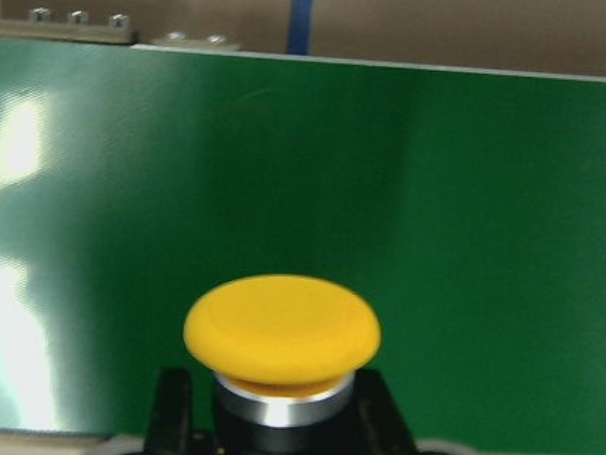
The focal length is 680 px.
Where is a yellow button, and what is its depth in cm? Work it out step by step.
Pixel: (278, 333)
Opposite edges: (184, 329), (378, 338)
Size in pixels = √((378 − 184)² + (338 − 329)²) = 194 px
Physical size ≈ 4.2 cm
Distance = focal length × physical size / size in pixels = 680 × 4.2 / 194 = 14.7 cm
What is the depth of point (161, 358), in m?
0.264
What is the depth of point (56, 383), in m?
0.265
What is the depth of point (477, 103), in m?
0.253
